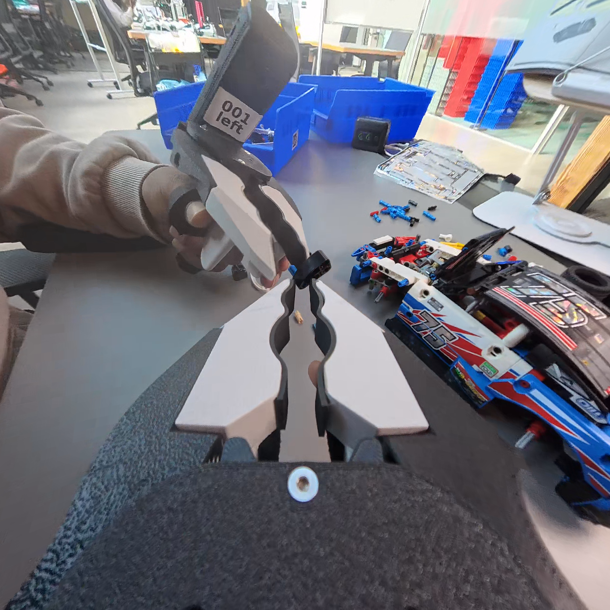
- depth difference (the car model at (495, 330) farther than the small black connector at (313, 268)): 43 millimetres.
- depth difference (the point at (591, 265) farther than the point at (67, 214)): 69 millimetres.
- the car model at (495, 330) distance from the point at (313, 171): 433 millimetres.
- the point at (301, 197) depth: 419 millimetres.
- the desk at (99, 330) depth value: 222 millimetres.
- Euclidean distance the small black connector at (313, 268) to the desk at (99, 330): 203 millimetres.
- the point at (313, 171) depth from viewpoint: 498 millimetres.
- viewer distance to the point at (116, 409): 179 millimetres.
